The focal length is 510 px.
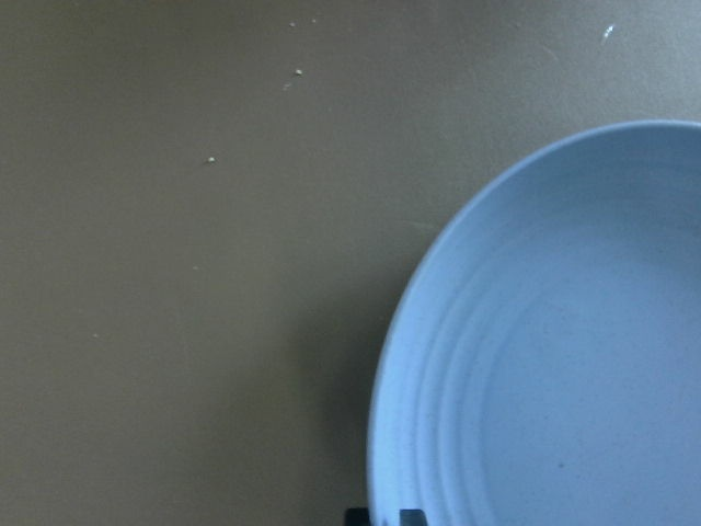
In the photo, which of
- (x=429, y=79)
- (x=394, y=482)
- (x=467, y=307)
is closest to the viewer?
(x=394, y=482)

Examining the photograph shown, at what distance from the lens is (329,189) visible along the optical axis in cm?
18.6

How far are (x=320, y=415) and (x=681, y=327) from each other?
5.53 inches

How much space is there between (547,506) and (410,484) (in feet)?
0.174

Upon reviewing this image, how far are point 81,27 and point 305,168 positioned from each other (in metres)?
0.093

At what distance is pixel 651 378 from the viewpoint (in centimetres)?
18.9

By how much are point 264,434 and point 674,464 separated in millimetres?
148

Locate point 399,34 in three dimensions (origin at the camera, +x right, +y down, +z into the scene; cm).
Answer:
(1.9, -9.1, 19.9)

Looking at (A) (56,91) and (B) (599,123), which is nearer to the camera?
(A) (56,91)

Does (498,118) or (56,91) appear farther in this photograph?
(498,118)

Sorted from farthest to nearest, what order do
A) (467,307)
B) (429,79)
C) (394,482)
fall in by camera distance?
(429,79) → (467,307) → (394,482)

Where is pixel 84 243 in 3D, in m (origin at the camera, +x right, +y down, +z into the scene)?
(-0.089, -0.007, 0.171)

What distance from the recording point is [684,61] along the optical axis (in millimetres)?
219

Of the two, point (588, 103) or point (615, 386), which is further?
point (588, 103)

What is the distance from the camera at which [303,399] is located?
0.574 feet

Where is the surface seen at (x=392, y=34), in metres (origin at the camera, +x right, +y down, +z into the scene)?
(0.016, -0.090, 0.199)

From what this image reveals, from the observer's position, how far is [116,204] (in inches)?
6.85

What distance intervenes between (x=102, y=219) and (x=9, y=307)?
0.132 ft

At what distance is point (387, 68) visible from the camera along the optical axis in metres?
0.197

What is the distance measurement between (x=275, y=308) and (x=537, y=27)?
15.6 cm

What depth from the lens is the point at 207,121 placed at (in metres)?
0.183

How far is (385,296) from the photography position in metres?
0.184

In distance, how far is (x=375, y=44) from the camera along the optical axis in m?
0.197
